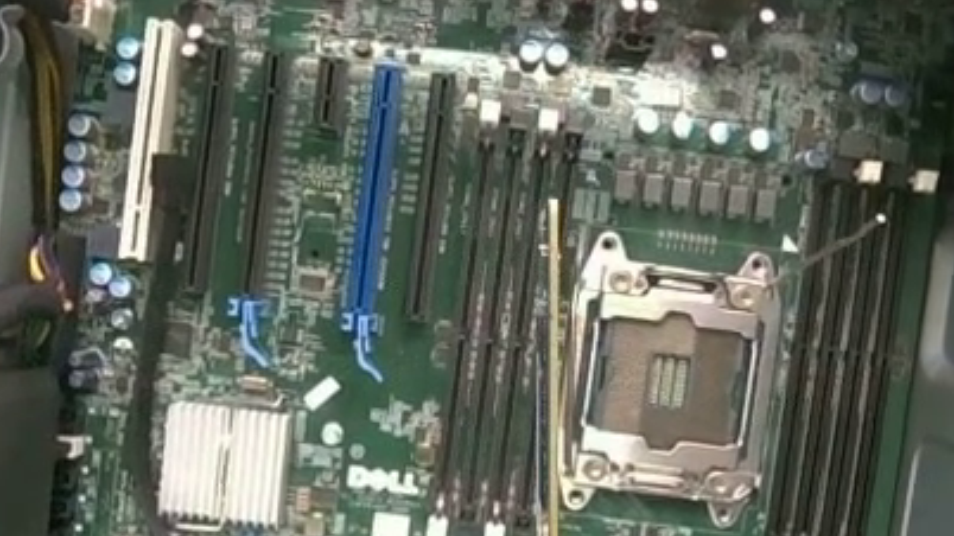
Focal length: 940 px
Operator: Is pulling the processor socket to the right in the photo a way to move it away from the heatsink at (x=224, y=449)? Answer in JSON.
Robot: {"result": "yes"}
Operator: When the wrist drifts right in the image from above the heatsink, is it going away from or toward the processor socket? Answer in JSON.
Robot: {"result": "toward"}
